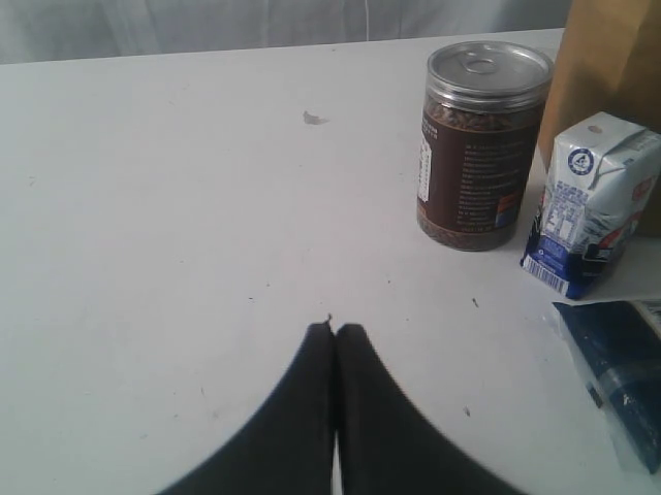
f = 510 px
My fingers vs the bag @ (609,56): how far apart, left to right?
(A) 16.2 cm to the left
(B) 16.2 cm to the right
B
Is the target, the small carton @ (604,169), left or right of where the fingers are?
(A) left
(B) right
B
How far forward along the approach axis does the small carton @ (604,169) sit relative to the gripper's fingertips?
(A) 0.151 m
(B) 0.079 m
A
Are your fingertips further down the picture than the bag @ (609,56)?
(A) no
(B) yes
B
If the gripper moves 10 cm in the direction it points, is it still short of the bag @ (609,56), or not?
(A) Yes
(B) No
A
